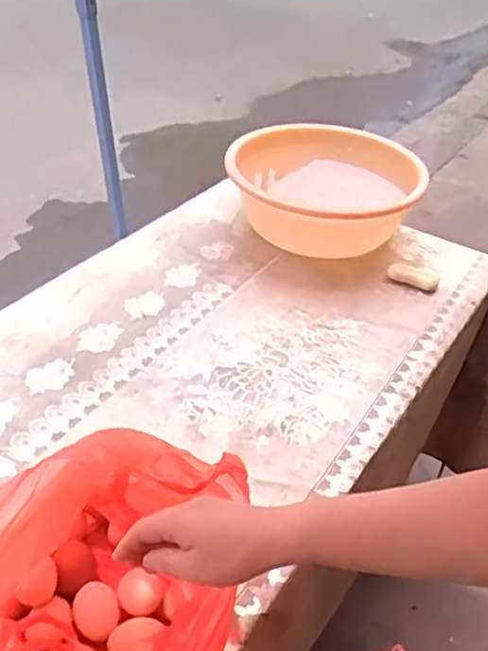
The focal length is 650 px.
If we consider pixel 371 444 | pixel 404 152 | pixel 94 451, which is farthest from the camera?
pixel 404 152

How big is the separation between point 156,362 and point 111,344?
0.082m

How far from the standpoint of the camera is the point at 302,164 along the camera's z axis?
1413mm

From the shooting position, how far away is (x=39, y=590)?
1.995ft

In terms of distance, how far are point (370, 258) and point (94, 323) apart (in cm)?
52.7

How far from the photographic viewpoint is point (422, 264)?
1193 mm

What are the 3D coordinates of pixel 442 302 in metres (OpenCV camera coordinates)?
(0.344, -0.040, 1.107)

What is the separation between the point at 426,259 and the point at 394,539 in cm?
87.3

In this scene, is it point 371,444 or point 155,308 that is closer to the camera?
point 371,444

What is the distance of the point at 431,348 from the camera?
100.9 centimetres

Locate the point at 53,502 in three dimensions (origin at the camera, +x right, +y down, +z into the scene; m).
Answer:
(-0.174, 0.163, 0.593)

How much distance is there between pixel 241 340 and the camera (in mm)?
1008

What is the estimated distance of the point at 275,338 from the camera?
1.027m

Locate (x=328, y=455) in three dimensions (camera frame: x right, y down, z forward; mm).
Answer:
(111, 170, 829)

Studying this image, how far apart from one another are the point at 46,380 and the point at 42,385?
12mm

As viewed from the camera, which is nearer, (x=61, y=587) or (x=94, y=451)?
(x=94, y=451)

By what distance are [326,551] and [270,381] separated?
1.718 ft

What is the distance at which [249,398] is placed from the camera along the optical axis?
90.6cm

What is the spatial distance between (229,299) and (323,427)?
0.313 meters

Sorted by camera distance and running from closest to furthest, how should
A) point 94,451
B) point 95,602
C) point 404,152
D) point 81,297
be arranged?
point 94,451
point 95,602
point 81,297
point 404,152

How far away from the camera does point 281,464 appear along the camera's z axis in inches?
31.84

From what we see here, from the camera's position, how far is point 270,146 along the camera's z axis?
139.3 cm
